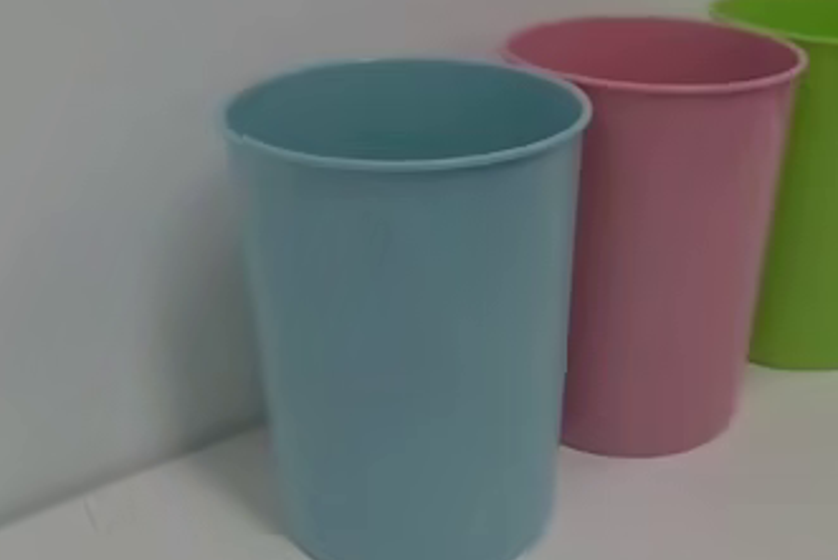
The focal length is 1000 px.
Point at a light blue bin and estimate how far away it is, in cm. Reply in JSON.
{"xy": [411, 267], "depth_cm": 40.2}
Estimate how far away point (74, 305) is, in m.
0.517
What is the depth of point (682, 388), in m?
0.578
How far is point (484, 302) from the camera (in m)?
0.422
